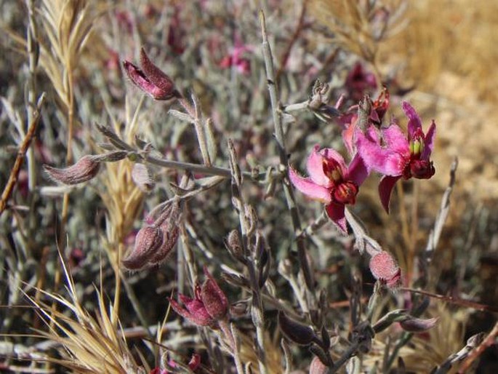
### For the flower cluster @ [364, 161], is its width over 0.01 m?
Yes

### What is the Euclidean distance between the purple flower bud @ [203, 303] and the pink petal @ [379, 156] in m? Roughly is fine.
0.04 m

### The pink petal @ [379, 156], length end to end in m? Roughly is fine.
0.01 m

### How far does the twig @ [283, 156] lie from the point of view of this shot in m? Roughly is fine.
0.21 m

